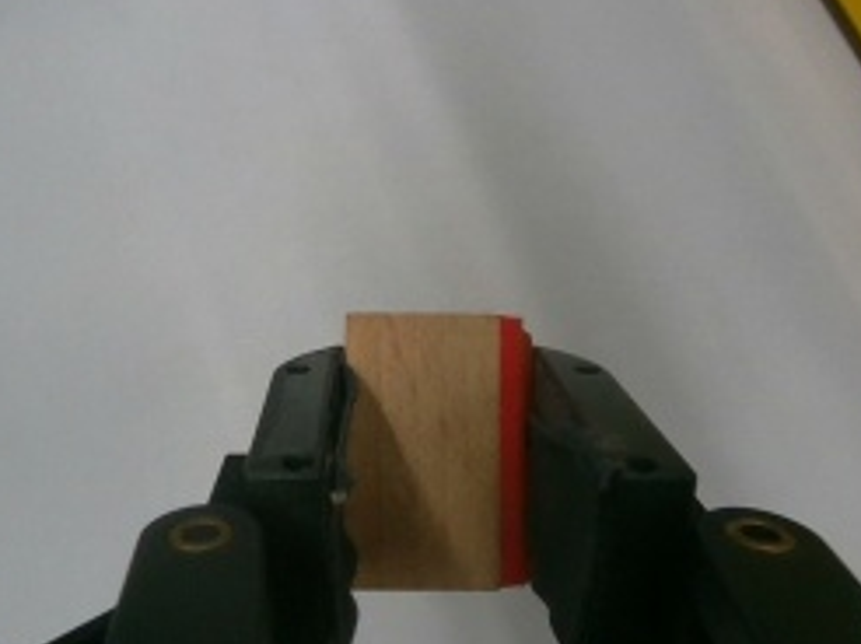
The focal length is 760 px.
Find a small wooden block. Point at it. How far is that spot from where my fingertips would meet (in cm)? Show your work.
Where the fingertips would meet: pixel (419, 418), depth ≈ 11.2 cm
Small wooden block: pixel (435, 526), depth ≈ 9.5 cm
Ahead = object depth - fingertip depth = 9.5 - 11.2 = -1.7 cm
Right of the fingertips ≈ 0.1 cm
Down from the fingertips ≈ 1.2 cm
Distance = √(ahead² + right² + down²) = √((-1.7)² + 0.1² + 1.2²) = 2.1 cm
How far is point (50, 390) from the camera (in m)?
0.218
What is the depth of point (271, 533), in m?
0.075
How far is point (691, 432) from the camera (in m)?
0.218
